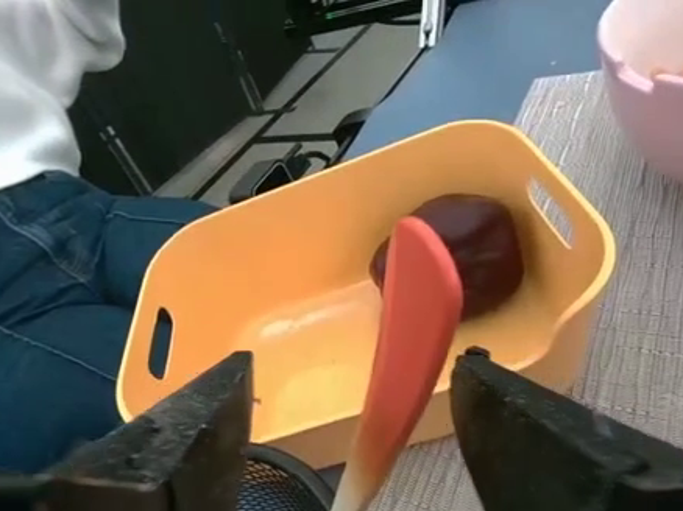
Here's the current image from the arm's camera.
Please report the left/right offset of the orange utensil near (407, 351) from the gripper.

0.5 cm right, approximately.

In this picture, how far from the camera is the orange utensil near (407, 351)?

It's 7.5 cm away.

